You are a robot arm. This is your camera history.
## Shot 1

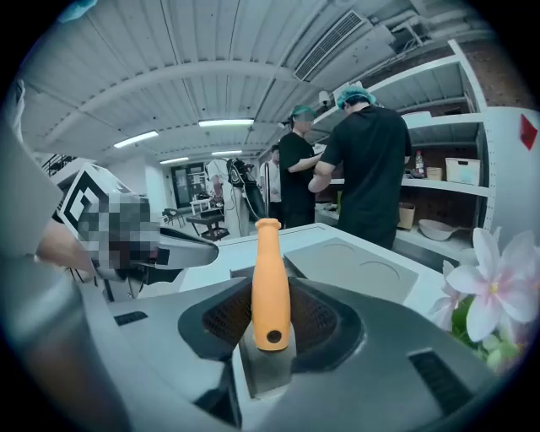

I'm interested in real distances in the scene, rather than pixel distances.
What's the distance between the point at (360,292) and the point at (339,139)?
About 71.0 centimeters
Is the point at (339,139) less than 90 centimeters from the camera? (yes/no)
Yes
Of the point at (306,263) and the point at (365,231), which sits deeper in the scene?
The point at (365,231)
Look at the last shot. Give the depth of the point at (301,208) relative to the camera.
About 103.0 centimeters
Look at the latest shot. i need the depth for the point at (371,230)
About 52.4 centimeters
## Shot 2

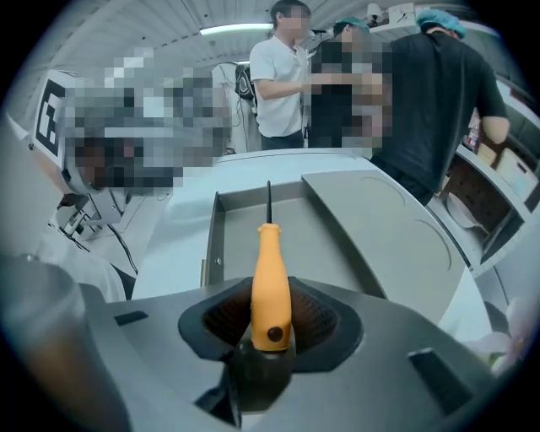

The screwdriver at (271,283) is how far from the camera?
About 8.4 centimeters
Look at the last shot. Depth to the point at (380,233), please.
About 11.0 centimeters
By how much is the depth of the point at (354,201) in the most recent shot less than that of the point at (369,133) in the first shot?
31.2 centimeters
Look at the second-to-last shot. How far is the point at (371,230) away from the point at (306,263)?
About 49.4 centimeters
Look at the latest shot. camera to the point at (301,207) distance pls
About 20.2 centimeters
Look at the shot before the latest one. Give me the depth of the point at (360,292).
About 15.8 centimeters
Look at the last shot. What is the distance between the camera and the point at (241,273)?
About 13.4 centimeters
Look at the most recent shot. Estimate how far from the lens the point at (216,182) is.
About 28.4 centimeters
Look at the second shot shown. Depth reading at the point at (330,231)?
About 16.7 centimeters
